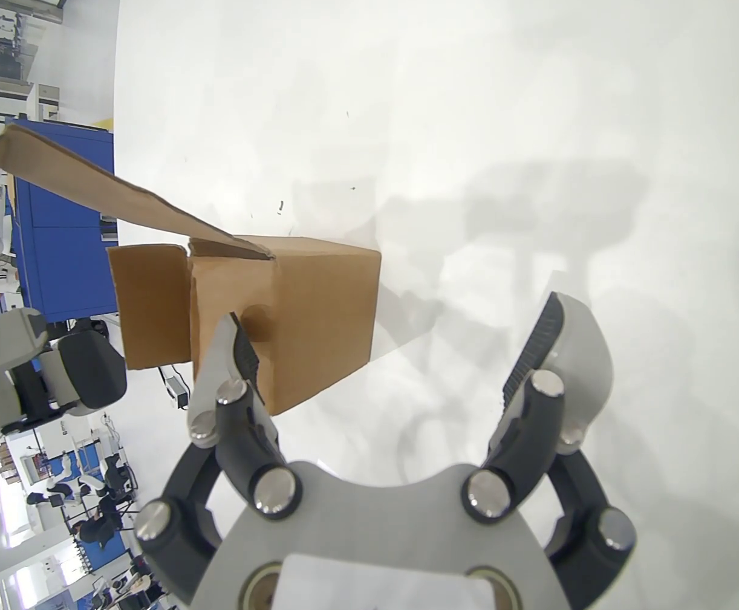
* **measured depth of pixel (682, 523):** 111mm
* **farther from viewpoint pixel (461, 242) vs pixel (378, 362):** pixel (378, 362)
* **depth reading for pixel (557, 355):** 73mm
